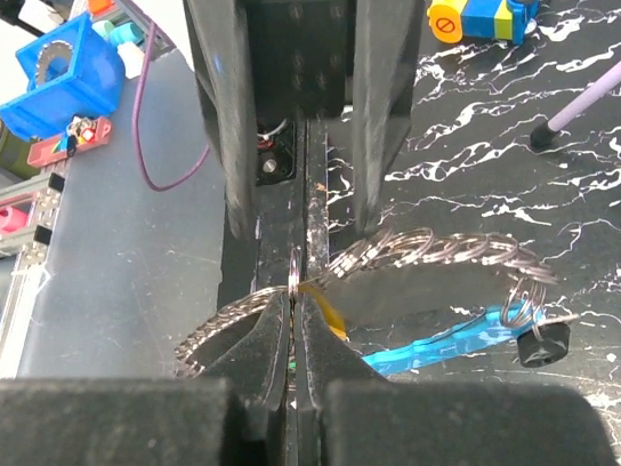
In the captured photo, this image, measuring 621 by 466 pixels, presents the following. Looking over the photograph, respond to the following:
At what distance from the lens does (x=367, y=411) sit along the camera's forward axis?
0.105 ft

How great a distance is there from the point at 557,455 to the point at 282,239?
54.4 cm

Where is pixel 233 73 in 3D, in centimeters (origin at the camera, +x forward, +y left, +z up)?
(13.5, 2.3, 4.8)

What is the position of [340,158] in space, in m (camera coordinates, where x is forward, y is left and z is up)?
(0.580, -0.039, 0.096)

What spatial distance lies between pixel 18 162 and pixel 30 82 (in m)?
1.443

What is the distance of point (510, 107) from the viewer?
0.505 meters

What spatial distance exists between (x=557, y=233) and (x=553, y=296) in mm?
63

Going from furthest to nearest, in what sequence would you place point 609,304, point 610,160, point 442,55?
point 442,55 > point 610,160 > point 609,304

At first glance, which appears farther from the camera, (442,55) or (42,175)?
(42,175)

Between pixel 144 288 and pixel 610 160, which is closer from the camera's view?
pixel 610 160

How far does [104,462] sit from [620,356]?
45.1 cm

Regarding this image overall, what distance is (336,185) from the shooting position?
56.6 cm

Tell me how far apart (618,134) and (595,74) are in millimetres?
76

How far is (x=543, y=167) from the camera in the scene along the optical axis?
0.464 m

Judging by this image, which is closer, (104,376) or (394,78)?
(394,78)

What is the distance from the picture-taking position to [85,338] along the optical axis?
0.655 meters

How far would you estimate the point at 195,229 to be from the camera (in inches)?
25.22

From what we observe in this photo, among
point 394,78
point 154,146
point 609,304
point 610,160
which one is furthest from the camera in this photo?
point 154,146

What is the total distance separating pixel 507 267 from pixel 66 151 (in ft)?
2.907

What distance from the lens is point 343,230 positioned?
0.537 m

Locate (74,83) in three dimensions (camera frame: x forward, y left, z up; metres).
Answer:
(0.771, 0.412, 0.260)

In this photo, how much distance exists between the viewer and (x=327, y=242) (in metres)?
0.540

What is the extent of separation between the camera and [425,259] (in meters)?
0.141
